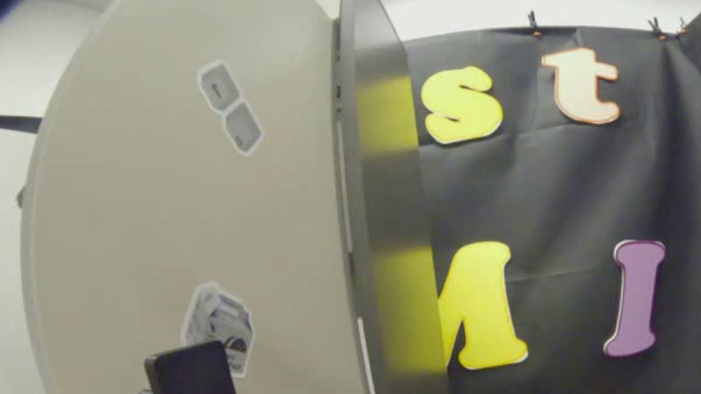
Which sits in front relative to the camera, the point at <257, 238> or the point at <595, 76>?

point at <257, 238>

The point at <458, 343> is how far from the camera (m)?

0.723

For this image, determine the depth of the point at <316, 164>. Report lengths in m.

0.287

